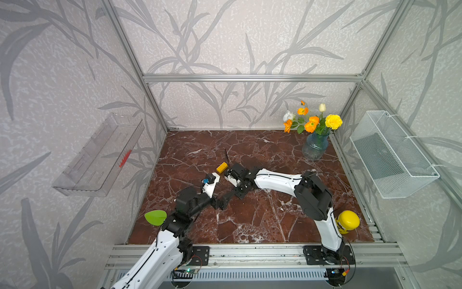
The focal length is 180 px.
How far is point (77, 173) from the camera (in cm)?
61.1
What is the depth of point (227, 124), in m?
1.249
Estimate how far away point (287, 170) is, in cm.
103.3
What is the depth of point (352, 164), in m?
1.099
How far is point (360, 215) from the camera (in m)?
0.864
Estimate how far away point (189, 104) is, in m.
1.118
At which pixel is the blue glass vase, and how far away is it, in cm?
(316, 146), 99.3 cm
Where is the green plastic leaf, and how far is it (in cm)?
(156, 217), 84.7 cm
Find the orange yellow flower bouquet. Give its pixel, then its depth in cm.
(321, 124), 88.2 cm
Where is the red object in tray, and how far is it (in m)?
(123, 162), 0.675 m
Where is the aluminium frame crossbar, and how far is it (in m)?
(341, 78), 0.957 m
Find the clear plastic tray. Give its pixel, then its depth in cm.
(91, 170), 65.4 cm
